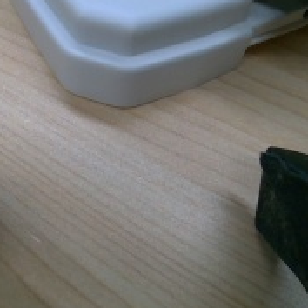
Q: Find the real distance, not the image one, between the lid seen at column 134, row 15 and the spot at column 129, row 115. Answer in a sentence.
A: The lid seen at column 134, row 15 and the spot at column 129, row 115 are 3.2 cm apart.
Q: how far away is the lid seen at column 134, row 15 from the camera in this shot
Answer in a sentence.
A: The lid seen at column 134, row 15 sits 10.3 cm from the camera.
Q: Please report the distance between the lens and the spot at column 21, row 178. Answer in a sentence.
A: The distance between the lens and the spot at column 21, row 178 is 10.6 cm.
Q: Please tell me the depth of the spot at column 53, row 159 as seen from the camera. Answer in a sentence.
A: Relative to the camera, the spot at column 53, row 159 sits at a depth of 11.0 cm.
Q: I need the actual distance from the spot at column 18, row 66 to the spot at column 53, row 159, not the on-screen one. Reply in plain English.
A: Straight-line distance, the spot at column 18, row 66 to the spot at column 53, row 159: 3.8 cm.
